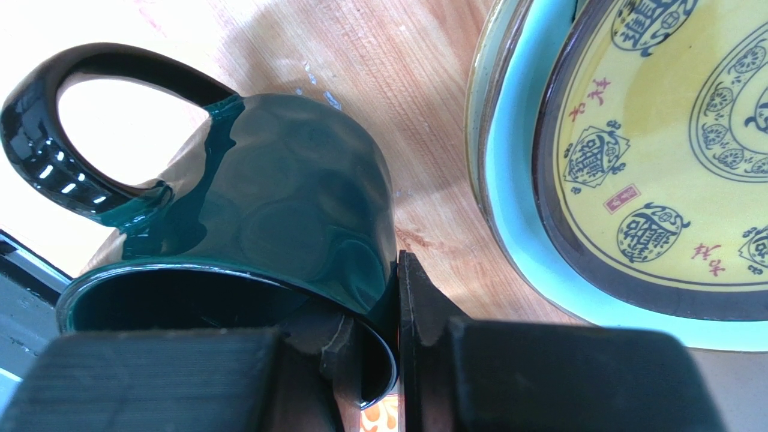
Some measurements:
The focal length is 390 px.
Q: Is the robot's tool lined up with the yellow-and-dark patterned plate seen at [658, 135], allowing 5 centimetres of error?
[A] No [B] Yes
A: [A]
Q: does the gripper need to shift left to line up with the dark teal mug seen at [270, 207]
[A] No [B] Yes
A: [B]
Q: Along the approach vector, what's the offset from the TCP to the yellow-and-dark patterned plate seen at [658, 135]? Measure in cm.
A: 1.1 centimetres
